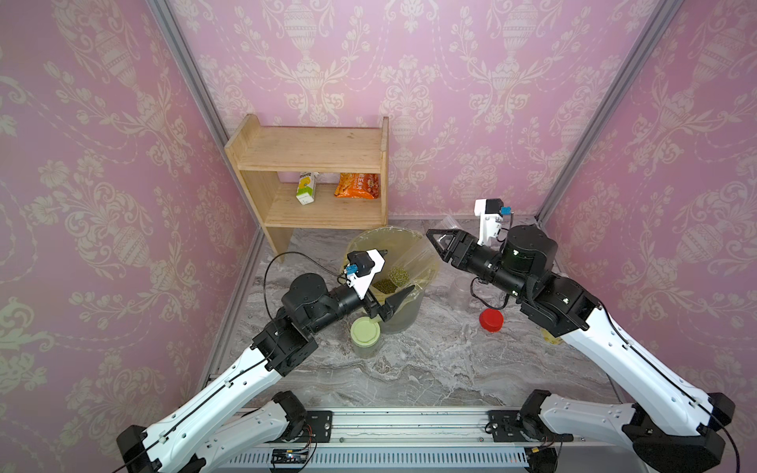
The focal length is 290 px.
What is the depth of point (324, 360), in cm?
86.6
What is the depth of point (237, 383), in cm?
44.3
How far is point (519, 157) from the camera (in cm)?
103.5
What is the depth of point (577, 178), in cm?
104.5
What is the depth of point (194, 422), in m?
0.412
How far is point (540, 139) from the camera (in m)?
0.988
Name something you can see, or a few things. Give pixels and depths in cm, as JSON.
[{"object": "orange snack bag", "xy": [352, 185], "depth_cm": 96.7}, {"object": "wooden two-tier shelf", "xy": [295, 178], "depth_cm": 99.0}, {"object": "green white carton box", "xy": [305, 190], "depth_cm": 95.0}, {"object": "jar with green lid", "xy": [364, 337], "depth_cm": 77.6}, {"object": "aluminium base rail", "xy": [306, 439], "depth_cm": 73.3}]
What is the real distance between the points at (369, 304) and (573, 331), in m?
0.320
